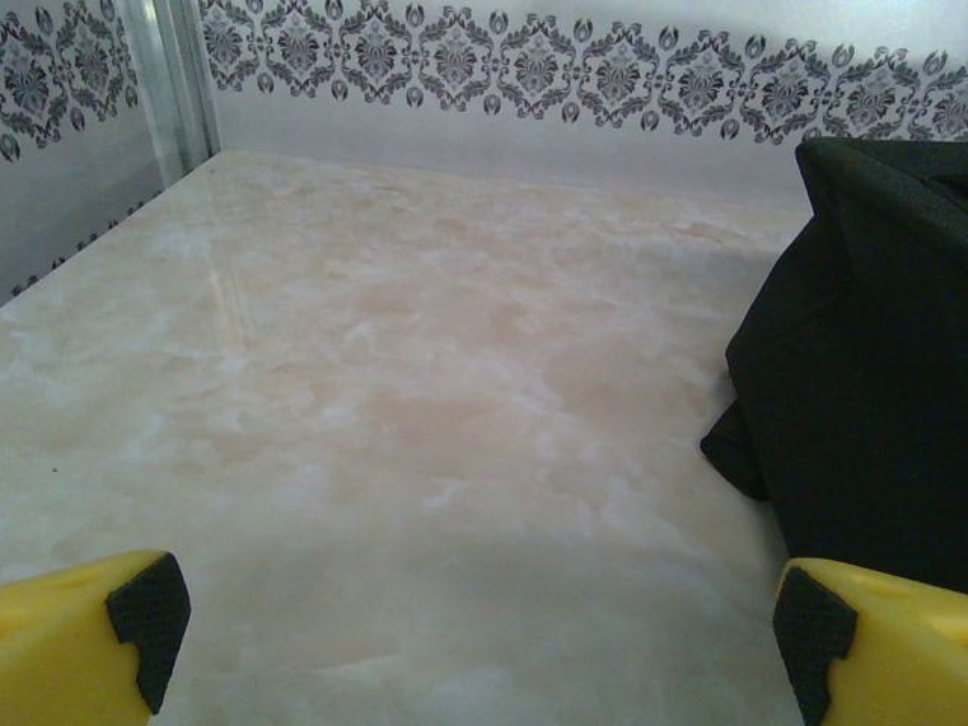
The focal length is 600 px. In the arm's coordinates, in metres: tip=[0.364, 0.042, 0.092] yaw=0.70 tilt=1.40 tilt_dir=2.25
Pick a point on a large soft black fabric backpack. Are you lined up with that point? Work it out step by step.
Large soft black fabric backpack: at (844, 427)
Going straight down, the gripper lands: below the picture
Error right in the picture: about 0.107 m
Error up in the picture: about 0.072 m
Picture right, in the arm's axes = (cos(yaw), sin(yaw)) = (cos(0.70), sin(0.70)) = (0.765, 0.644)
Picture up, in the arm's axes = (-sin(yaw), cos(yaw)) = (-0.644, 0.765)
Move = error right * picture right + error up * picture up = 0.107 * (0.765, 0.644) + 0.072 * (-0.644, 0.765) = (0.035, 0.124) m
New position = tip + move = (0.364, 0.042) + (0.035, 0.124) = (0.399, 0.166) m
Distance to move = sqrt(0.035^2 + 0.124^2) = 0.129 m
Lined up (within 0.02 m)? 0.129 >= 0.02, so no
